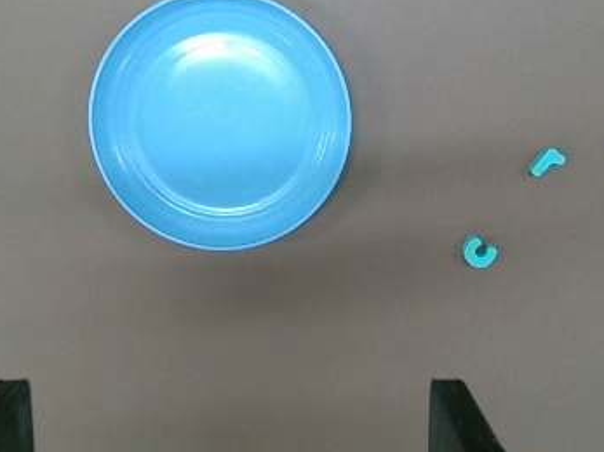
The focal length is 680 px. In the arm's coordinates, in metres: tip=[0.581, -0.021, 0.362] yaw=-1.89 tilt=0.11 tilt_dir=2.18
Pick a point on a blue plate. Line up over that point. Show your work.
Blue plate: at (221, 105)
Spot straight below the gripper: (292, 137)
Error right in the picture ~ -0.054 m
Error up in the picture ~ 0.026 m
Picture right, in the arm's axes = (cos(yaw), sin(yaw)) = (cos(-1.89), sin(-1.89)) = (-0.314, -0.949)
Picture up, in the arm's axes = (-sin(yaw), cos(yaw)) = (0.949, -0.314)
Move = error right * picture right + error up * picture up = -0.054 * (-0.314, -0.949) + 0.026 * (0.949, -0.314) = (0.042, 0.043) m
Goal = tip + move = (0.581, -0.021) + (0.042, 0.043) = (0.623, 0.022) m
Length of the move = sqrt(0.042**2 + 0.043**2) = 0.060 m
Lined up to begin with (within 0.02 m)? 0.060 >= 0.02, so no
